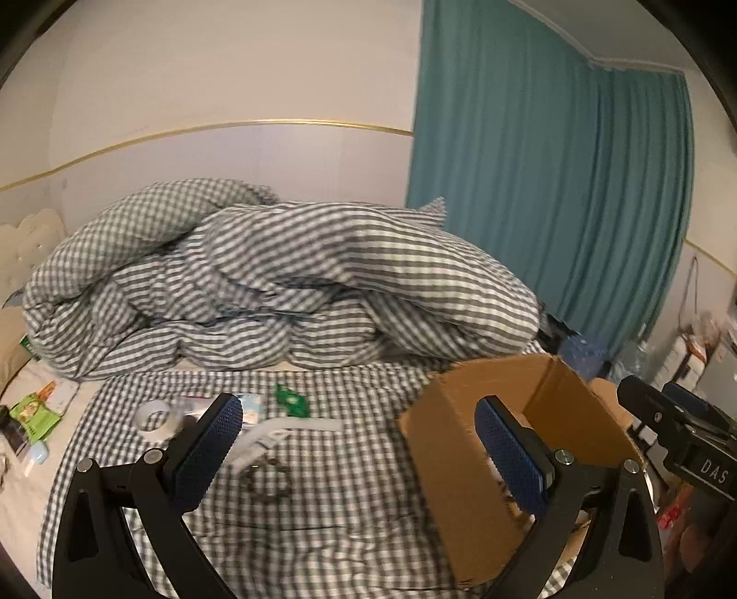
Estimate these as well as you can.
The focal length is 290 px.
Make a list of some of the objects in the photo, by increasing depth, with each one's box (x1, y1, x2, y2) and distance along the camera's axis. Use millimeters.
- brown cardboard box: [399, 354, 642, 587]; 203 mm
- white plastic strip: [224, 417, 343, 468]; 387 mm
- white tape roll: [134, 400, 184, 444]; 391 mm
- green snack bag: [275, 383, 310, 418]; 457 mm
- checkered quilt: [23, 179, 538, 380]; 461 mm

